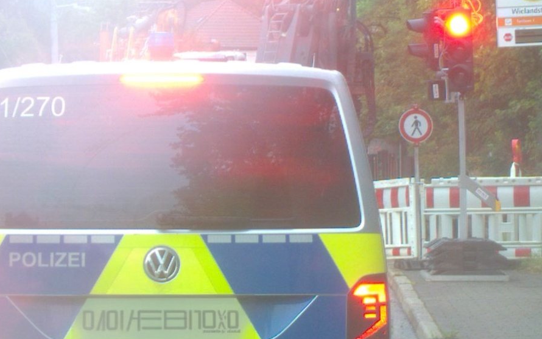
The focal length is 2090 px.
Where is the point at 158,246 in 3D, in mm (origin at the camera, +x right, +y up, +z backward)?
(-423, -289, -7856)

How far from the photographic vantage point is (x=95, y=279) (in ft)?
25.8

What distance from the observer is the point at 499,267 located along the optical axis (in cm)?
2317

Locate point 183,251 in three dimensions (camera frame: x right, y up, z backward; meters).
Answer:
(-0.33, -0.30, -7.87)

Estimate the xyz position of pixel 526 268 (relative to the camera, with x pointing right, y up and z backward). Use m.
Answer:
(2.82, -1.08, -23.21)

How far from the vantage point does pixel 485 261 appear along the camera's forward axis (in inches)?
913

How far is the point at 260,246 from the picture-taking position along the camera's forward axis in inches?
311

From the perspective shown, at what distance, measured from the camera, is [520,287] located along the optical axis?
22.3 metres

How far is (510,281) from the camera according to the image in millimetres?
23107

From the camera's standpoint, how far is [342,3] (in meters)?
57.9

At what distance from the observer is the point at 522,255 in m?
25.1

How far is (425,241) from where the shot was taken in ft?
90.5
